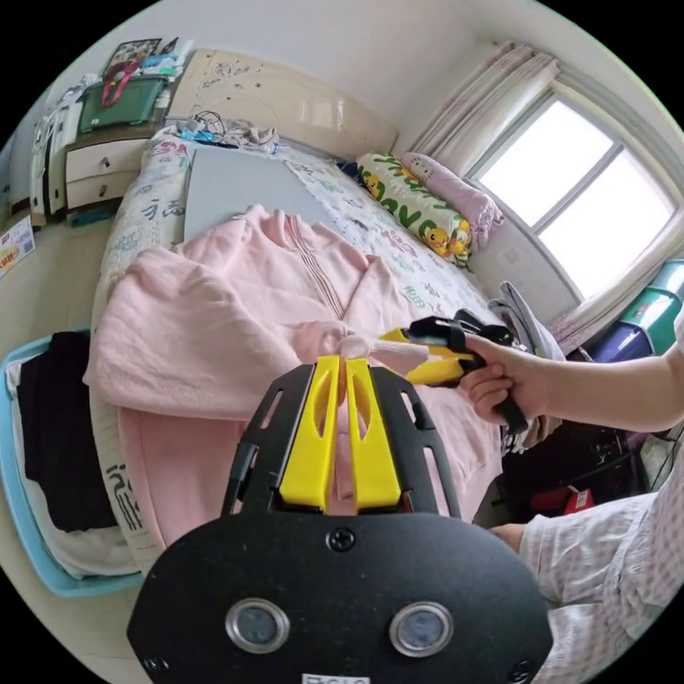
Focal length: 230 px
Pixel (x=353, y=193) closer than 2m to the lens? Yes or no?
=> yes
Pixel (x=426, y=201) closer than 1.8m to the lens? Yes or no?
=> yes
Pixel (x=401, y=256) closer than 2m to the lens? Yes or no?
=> yes
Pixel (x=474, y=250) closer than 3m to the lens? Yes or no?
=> yes
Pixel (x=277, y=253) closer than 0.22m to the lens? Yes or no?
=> no
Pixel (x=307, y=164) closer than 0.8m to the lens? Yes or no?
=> no
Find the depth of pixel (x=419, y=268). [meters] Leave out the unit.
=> 0.98
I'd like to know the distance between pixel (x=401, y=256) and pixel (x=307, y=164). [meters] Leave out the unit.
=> 0.95
